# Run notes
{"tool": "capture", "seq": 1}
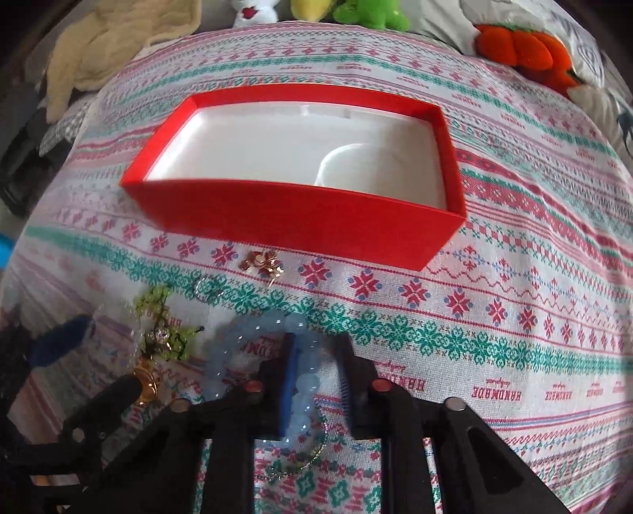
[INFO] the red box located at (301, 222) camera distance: 11.0 centimeters.
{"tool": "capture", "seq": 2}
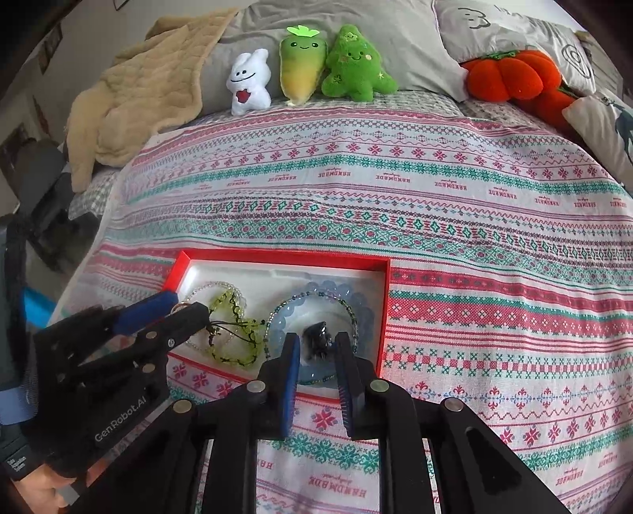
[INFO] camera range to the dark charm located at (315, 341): 14.4 centimeters.
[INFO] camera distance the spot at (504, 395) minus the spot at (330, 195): -13.9 centimeters.
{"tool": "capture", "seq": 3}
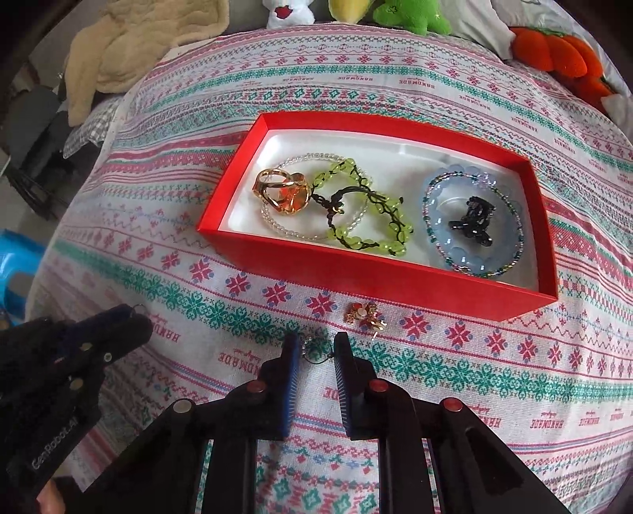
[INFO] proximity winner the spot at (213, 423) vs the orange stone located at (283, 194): The spot at (213, 423).
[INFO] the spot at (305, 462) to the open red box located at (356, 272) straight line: 10.8 centimeters.
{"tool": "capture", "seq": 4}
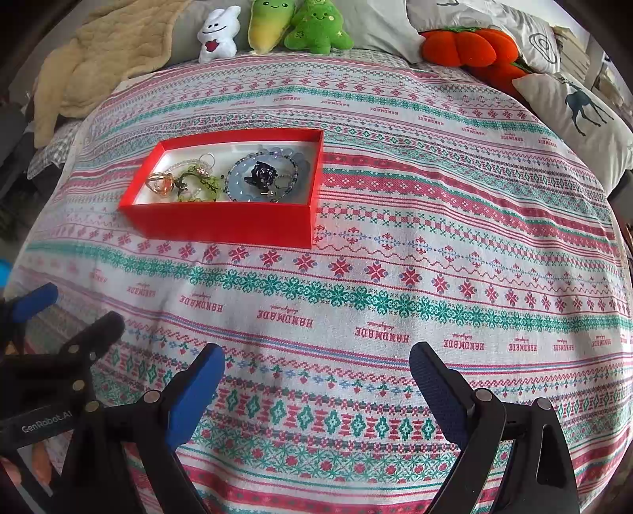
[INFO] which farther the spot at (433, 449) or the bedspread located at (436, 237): The bedspread located at (436, 237).
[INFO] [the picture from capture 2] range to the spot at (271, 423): 6.6 centimeters.
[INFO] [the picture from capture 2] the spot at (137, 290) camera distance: 24.0 centimeters.
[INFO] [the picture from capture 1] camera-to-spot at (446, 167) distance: 10.2 centimeters.
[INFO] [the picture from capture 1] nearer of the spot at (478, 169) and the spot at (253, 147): The spot at (253, 147).
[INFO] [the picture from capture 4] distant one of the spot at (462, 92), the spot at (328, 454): The spot at (462, 92).
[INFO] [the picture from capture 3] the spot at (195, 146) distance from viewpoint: 19.7 centimeters.
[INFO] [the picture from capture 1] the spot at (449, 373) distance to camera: 10.9 centimeters.
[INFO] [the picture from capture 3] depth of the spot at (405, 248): 10.9 centimeters.
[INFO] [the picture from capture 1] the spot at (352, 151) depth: 12.2 centimeters.
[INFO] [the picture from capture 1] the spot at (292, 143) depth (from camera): 12.5 centimeters.
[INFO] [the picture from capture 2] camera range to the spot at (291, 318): 16.2 centimeters.
